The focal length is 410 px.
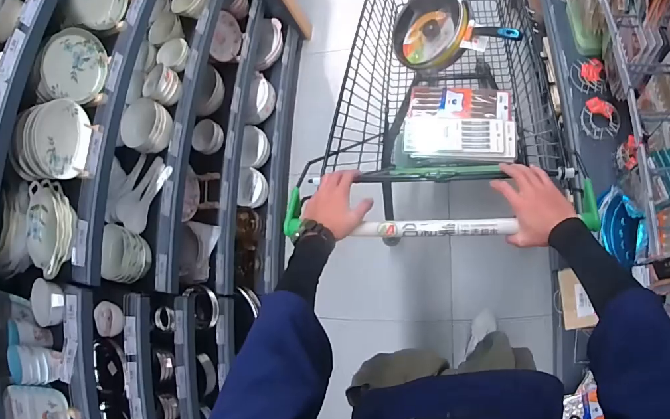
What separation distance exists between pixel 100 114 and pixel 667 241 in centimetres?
133.6

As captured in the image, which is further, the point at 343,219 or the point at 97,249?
the point at 97,249

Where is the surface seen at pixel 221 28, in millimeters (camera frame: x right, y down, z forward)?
(-492, -703, 1511)

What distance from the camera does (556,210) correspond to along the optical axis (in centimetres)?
53.7

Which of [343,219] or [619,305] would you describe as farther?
[343,219]

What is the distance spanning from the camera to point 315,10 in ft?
6.86

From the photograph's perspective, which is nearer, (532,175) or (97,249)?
(532,175)

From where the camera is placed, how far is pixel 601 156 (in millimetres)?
1049

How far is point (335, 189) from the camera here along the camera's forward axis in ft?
2.30

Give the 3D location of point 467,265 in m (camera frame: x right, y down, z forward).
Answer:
(0.503, 0.224, 1.522)

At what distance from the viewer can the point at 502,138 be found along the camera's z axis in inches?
41.88

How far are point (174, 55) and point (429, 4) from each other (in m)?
0.83

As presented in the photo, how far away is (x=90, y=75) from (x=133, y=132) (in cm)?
27.0

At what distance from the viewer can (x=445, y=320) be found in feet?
5.06

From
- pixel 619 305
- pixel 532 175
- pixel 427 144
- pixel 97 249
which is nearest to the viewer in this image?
pixel 619 305

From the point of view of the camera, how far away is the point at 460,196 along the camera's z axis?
1.63m

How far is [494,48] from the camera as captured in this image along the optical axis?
1165 millimetres

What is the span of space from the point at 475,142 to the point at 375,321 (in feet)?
2.78

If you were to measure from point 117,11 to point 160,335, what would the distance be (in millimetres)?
941

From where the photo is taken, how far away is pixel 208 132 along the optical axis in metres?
1.47

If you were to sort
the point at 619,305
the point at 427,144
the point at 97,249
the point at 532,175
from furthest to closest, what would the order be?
the point at 427,144
the point at 97,249
the point at 532,175
the point at 619,305

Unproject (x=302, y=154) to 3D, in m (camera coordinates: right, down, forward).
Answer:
(-0.152, -0.253, 1.896)

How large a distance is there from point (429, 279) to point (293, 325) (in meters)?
1.18
